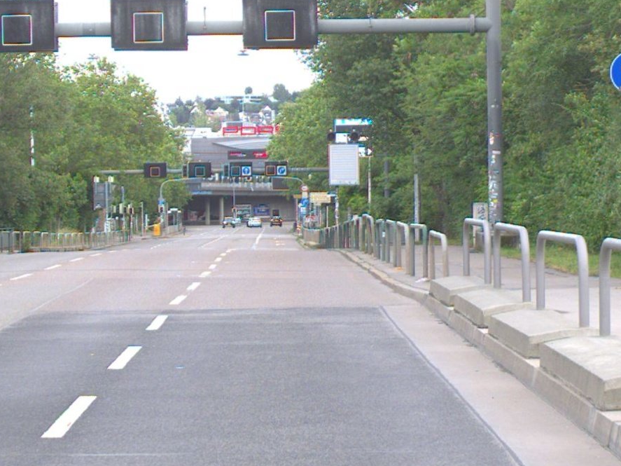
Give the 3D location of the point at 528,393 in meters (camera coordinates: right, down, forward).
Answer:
(1.57, 1.15, 17.31)

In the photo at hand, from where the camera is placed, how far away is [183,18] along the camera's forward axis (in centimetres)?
5759

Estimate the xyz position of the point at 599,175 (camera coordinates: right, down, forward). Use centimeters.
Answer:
(580, -114, 4815)

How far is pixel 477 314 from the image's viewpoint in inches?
972

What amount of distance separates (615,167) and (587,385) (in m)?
31.7

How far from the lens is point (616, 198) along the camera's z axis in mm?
44649

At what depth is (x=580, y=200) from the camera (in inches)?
2151

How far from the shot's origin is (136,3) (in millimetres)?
57591

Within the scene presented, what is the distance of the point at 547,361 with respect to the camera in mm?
18109

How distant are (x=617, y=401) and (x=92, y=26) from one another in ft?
147

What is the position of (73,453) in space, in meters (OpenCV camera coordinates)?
(-1.35, 1.25, 13.68)

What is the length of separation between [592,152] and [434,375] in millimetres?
31471

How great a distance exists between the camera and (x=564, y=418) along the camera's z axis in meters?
15.4

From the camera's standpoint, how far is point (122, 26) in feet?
190

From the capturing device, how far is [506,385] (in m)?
18.0
